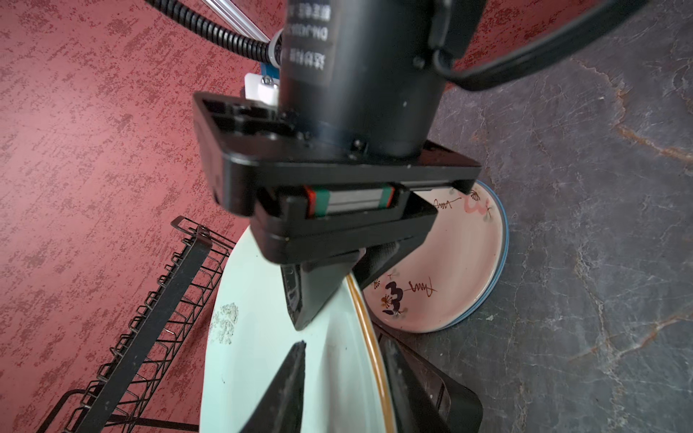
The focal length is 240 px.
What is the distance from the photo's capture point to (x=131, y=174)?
51.1 cm

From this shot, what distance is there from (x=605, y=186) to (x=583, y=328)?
0.403 feet

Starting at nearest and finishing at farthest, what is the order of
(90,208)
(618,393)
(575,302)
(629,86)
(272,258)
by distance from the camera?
(272,258) < (618,393) < (575,302) < (629,86) < (90,208)

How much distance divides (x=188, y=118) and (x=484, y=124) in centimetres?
62.0

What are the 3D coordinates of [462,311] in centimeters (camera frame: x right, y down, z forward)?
(11.3, 8.6, 23.1)

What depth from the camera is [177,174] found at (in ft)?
1.820

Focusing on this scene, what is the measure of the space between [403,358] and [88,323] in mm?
660

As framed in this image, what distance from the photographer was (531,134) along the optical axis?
0.987 ft

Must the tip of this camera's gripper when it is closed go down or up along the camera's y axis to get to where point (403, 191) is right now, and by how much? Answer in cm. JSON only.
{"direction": "up", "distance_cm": 5.8}

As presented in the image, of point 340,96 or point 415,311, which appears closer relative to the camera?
point 340,96

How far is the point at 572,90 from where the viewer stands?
28.8 cm

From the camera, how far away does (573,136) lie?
10.31 inches

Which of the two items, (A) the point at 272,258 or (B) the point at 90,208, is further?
(B) the point at 90,208

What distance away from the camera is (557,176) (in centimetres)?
25.5

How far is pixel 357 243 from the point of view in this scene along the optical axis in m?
0.079

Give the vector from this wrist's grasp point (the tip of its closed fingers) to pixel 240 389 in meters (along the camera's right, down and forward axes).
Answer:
(-0.075, 0.069, 0.084)

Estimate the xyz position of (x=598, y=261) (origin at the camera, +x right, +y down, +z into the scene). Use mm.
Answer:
(209, 35, 200)

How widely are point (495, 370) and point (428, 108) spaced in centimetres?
24.0

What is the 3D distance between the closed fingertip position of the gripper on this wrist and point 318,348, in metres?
0.024

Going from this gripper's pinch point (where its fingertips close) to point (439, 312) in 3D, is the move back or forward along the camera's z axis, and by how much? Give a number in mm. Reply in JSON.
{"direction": "forward", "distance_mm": 162}

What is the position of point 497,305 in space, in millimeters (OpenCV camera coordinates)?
(152, 84, 241)

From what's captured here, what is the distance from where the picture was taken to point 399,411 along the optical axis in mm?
69

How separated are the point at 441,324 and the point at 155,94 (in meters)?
0.691

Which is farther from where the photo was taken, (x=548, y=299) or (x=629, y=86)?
(x=629, y=86)

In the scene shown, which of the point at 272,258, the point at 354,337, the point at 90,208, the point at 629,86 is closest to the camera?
the point at 272,258

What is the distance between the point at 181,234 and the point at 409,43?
0.632 m

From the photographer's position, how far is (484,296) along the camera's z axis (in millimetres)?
231
